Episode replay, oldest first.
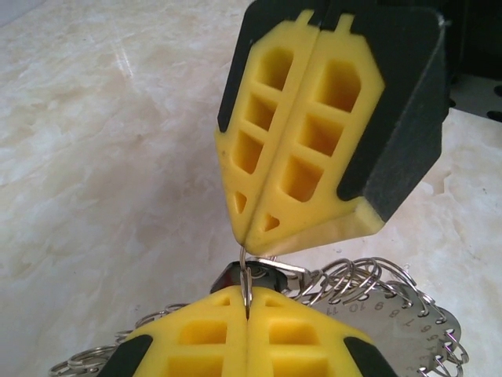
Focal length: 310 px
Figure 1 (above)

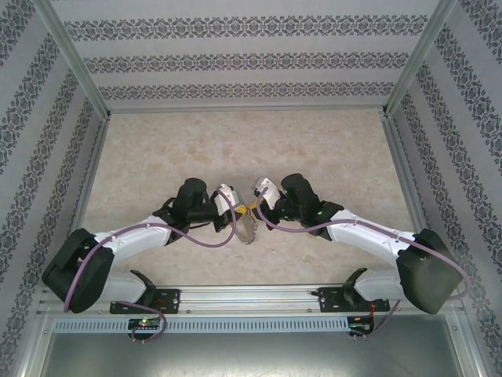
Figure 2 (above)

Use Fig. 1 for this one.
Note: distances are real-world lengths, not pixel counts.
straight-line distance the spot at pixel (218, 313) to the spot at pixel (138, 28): 20.2 in.
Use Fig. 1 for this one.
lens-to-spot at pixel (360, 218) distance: 2.8 in.
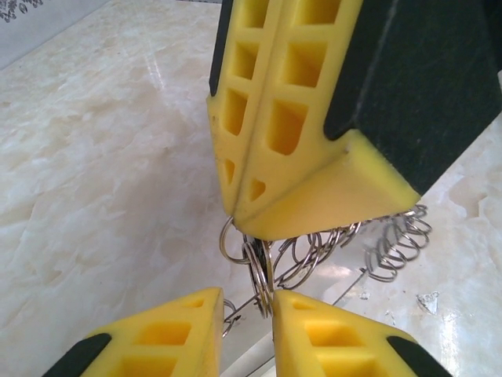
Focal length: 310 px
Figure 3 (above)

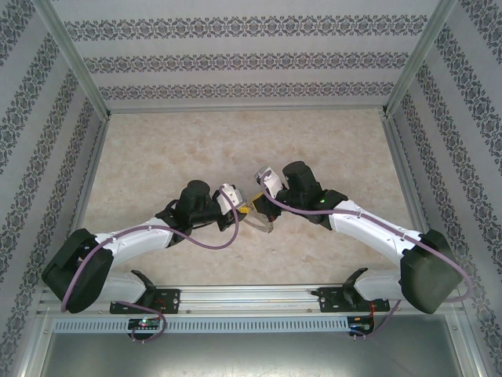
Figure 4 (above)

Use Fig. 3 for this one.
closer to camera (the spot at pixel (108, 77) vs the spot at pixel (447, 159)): The spot at pixel (447, 159).
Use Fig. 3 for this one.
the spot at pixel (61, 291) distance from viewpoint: 9.3 in.
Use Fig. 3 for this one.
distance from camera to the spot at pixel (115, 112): 14.9 in.
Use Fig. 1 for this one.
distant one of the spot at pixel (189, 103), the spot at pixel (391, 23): The spot at pixel (189, 103).
